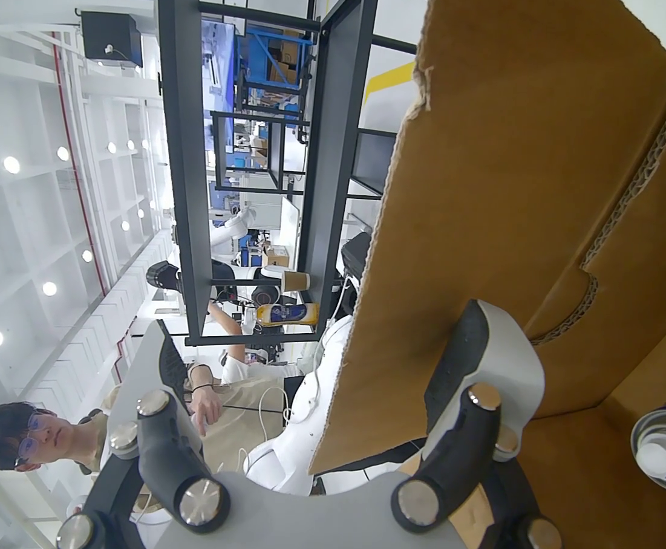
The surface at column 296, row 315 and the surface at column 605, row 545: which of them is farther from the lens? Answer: surface at column 296, row 315
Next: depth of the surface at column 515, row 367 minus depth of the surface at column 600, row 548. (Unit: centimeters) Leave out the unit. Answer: -7.7
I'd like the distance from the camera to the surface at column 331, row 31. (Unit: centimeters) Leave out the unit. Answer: 81.3
